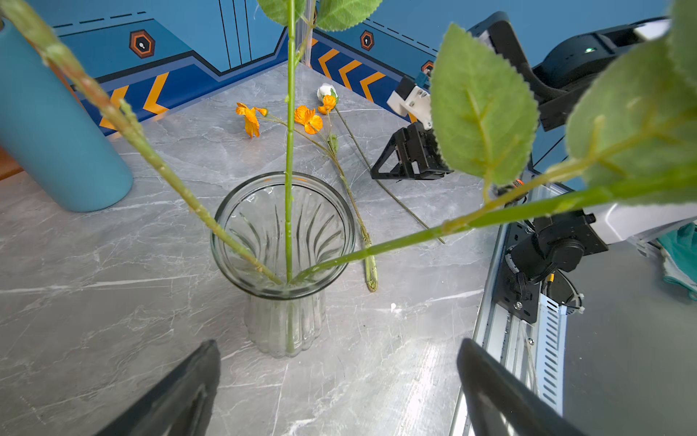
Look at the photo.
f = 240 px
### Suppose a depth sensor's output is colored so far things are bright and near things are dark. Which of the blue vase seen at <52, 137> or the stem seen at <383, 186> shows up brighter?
the stem

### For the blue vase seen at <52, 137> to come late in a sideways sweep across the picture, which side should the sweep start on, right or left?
right

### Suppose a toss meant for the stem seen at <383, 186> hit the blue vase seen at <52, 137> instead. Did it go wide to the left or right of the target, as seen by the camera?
left

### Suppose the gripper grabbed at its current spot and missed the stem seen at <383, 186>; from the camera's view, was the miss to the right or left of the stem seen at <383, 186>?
left

